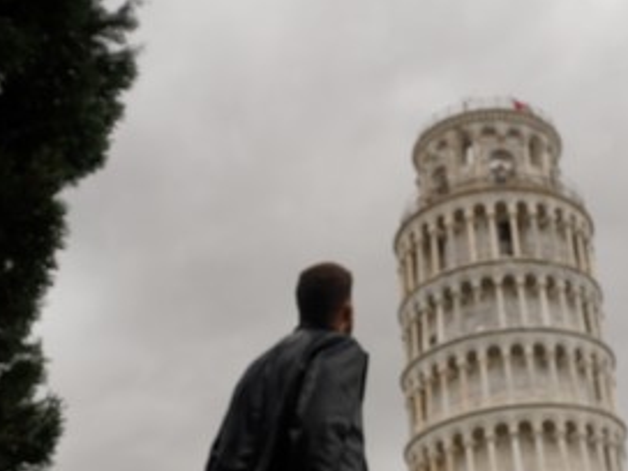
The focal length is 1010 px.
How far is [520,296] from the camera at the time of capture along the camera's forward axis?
45948mm

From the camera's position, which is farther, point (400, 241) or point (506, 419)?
point (400, 241)

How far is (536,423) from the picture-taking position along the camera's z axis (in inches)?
1681

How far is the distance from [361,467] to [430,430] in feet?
140

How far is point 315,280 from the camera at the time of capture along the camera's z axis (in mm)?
4461

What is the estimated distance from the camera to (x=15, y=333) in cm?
801

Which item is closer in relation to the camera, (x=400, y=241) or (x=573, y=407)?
(x=573, y=407)

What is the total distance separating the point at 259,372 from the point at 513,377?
137 ft

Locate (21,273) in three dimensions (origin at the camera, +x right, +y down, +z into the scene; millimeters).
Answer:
(-2039, 295, 7524)

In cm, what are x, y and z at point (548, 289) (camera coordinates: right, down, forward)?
(1107, 256, 4638)

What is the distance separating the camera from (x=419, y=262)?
165 ft

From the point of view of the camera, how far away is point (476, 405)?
4447 centimetres

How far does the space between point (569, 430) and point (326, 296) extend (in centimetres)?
4106

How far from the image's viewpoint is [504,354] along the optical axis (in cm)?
4456

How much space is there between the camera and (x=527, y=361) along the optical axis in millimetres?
44394

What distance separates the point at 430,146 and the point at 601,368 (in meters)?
15.1

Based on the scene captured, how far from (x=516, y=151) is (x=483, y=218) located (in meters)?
5.09

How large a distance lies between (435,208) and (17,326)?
4272cm

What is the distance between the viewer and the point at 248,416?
13.6ft

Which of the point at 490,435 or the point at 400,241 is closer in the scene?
the point at 490,435

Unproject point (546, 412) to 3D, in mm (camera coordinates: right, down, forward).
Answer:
(10212, 7766, 42901)
